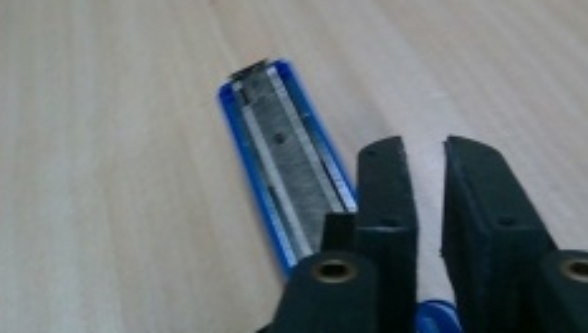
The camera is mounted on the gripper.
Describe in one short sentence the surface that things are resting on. Things are resting on a light, wood-grained surface.
If I'm looking through this camera, how far away is the stapler near (278, 150)? No need to be exact. Reply in plain English. 155 millimetres.
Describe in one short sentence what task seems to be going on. The gripper seems to be reaching toward a blue and metal object, possibly to pick it up.
For the log: distance between pixel (283, 147) and pixel (579, 195)? No need to be exact. Reply in plain English. Approximately 91 millimetres.
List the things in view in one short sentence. In view are a long blue object with metal strips that looks like a stapler, a rounded blue piece at the bottom edge, and the dark jaws of a gripper.
